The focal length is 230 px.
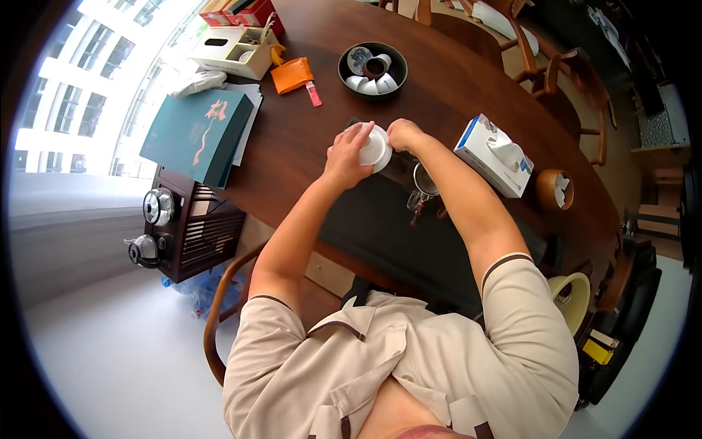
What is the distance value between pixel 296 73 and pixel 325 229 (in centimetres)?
45.9

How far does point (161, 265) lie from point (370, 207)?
1070 millimetres

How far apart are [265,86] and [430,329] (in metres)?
0.721

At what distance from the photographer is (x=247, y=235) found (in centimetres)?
140.4

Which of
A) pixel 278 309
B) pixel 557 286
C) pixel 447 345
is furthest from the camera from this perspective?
pixel 557 286

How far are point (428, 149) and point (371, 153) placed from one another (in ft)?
0.418

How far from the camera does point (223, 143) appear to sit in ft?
1.630

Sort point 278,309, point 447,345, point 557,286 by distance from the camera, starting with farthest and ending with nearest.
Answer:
point 557,286 → point 278,309 → point 447,345

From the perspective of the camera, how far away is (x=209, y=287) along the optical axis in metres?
1.179

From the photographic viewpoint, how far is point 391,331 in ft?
0.864

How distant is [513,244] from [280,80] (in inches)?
27.00

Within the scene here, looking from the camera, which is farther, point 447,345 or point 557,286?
point 557,286

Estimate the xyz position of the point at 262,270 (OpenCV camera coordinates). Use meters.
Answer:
(-0.145, 0.084, 0.325)

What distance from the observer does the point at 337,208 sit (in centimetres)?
55.2

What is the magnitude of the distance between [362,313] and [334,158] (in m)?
0.289

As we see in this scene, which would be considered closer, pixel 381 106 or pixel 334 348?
pixel 334 348

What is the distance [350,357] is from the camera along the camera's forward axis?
0.216m

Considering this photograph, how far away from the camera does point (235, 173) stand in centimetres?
57.9

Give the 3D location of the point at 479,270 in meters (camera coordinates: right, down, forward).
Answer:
(0.166, 0.071, 0.262)

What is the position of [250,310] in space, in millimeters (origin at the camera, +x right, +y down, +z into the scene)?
(-140, 124, 260)

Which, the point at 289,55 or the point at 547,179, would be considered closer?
the point at 547,179

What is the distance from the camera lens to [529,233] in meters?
0.550

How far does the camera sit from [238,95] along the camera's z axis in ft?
1.609
